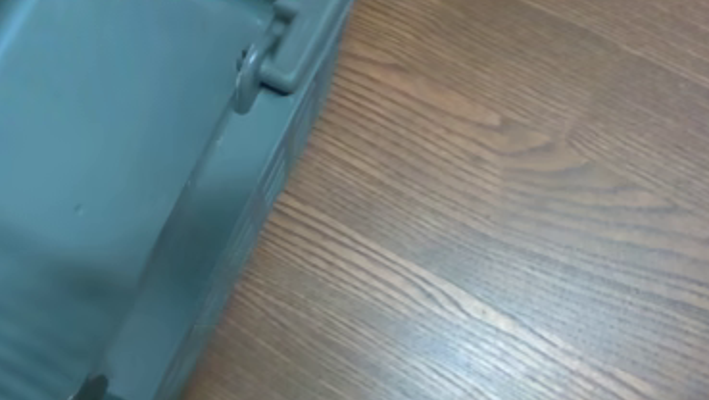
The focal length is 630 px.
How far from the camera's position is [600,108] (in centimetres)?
45.2

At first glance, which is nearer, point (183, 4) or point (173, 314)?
point (173, 314)

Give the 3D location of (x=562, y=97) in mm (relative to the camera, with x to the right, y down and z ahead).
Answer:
(146, -72, 453)

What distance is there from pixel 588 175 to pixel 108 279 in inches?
13.14

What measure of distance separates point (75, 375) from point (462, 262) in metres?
0.264

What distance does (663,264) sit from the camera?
0.429 metres

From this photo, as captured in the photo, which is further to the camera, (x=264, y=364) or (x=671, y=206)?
(x=671, y=206)

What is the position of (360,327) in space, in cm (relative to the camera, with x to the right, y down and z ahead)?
(0.3, 8.5, 41.3)

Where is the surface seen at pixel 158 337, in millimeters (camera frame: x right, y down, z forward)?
(-46, 32, 143)

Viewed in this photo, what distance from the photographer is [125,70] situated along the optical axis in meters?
0.437

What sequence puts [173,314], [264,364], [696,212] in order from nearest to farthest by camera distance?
[173,314] → [264,364] → [696,212]

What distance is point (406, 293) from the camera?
1.374ft

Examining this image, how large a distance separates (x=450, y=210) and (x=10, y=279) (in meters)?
0.300

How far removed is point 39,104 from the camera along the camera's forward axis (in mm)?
429

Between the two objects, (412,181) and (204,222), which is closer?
(204,222)

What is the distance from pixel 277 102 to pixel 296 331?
0.276 metres

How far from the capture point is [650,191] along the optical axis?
440mm

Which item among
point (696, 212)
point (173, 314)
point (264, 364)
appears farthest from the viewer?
point (696, 212)

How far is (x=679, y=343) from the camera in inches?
16.43

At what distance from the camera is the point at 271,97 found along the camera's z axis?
15.9cm

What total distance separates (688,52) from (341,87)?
0.824 ft

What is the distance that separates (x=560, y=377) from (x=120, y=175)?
0.323 m

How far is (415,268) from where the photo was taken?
1.386 feet
